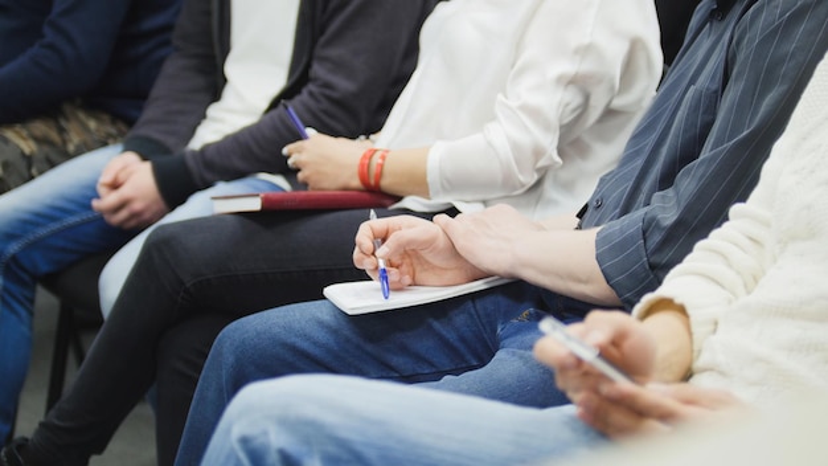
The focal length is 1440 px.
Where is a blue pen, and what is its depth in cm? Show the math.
Pixel: (381, 264)
Endpoints: (371, 209), (386, 298)
Size in pixels = sqrt((386 - 371)**2 + (298 - 209)**2) = 90 px
Physical size ~ 11.4 cm
Distance from the camera = focal length * physical size / size in pixels = 1440 * 11.4 / 90 = 182.4 cm
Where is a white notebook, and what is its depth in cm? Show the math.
Pixel: (398, 298)
Endpoints: (326, 297), (511, 281)
Size in pixels = sqrt((511 - 326)**2 + (297 - 281)**2) = 186 px
Physical size ~ 23.7 cm
Distance from the camera = focal length * physical size / size in pixels = 1440 * 23.7 / 186 = 183.5 cm
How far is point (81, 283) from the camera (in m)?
2.384
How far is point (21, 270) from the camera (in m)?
2.400
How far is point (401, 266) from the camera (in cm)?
190.1
